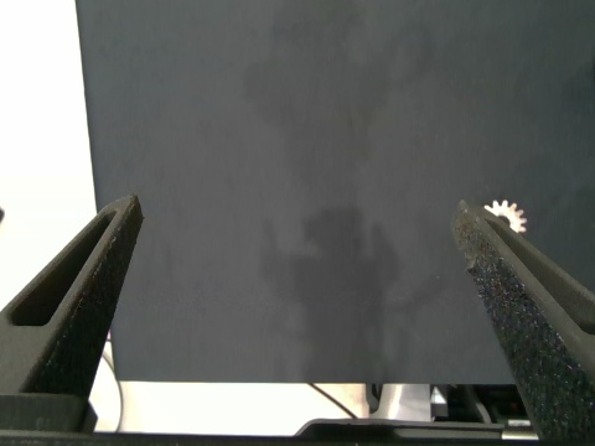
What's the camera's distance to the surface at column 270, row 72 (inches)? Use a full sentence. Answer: The surface at column 270, row 72 is at a depth of 15.9 in.
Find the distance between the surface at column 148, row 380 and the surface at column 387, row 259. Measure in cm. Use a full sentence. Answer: The surface at column 148, row 380 and the surface at column 387, row 259 are 29.6 cm apart.
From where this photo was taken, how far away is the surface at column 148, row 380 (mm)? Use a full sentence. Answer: The camera is separated from the surface at column 148, row 380 by 441 mm.
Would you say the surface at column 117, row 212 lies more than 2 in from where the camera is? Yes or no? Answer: Yes.
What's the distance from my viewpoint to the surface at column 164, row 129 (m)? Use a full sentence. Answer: The camera sees the surface at column 164, row 129 at a depth of 0.418 m.
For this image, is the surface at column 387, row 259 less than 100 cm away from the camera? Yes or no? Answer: Yes.
